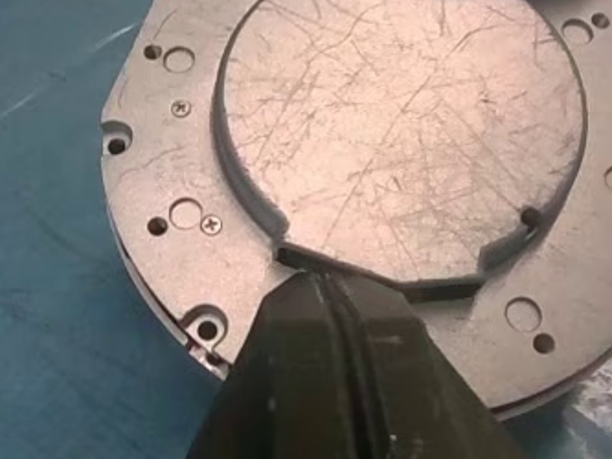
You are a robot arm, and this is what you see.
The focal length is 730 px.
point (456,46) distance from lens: 4.7 in
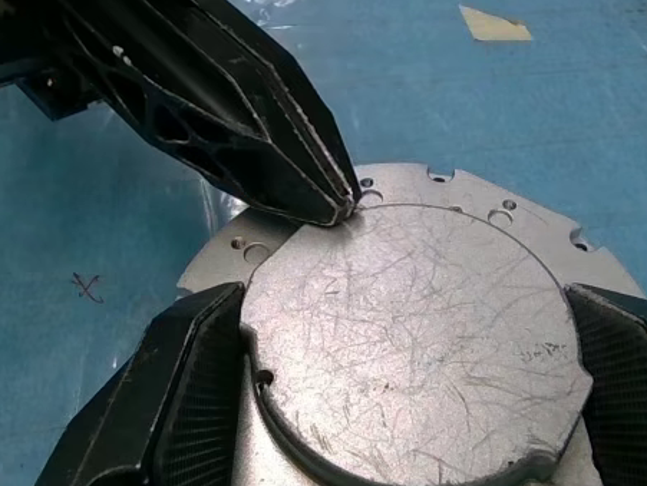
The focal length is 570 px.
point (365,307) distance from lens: 3.7 in
